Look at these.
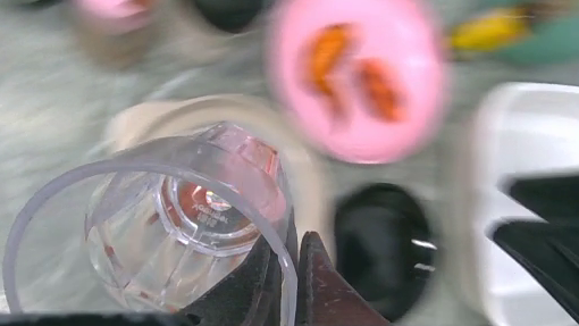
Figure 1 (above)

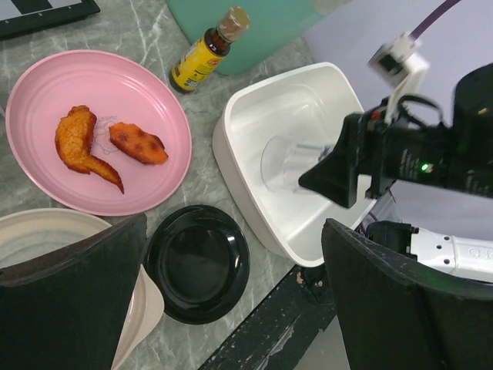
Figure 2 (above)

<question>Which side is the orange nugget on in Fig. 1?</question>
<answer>Right.</answer>
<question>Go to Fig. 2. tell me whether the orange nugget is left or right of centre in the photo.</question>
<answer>Left.</answer>
